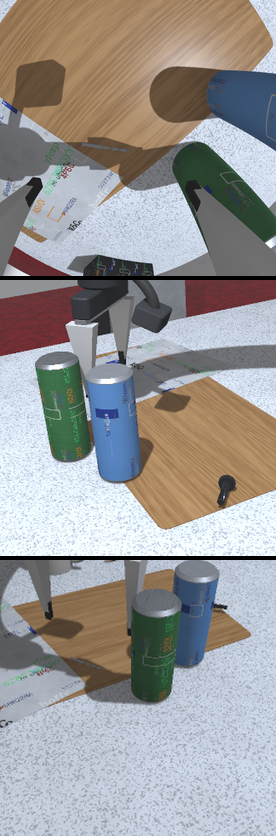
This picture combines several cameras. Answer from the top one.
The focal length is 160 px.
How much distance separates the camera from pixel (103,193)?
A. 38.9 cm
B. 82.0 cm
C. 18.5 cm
C. 18.5 cm
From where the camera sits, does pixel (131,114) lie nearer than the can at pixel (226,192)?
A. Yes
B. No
B. No
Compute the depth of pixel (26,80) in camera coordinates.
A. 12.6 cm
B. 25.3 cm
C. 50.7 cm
A. 12.6 cm
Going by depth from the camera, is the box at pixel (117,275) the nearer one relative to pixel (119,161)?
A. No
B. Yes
A. No
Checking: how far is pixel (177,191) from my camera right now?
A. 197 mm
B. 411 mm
A. 197 mm
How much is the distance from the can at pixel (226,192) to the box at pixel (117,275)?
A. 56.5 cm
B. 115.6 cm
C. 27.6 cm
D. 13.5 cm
C. 27.6 cm
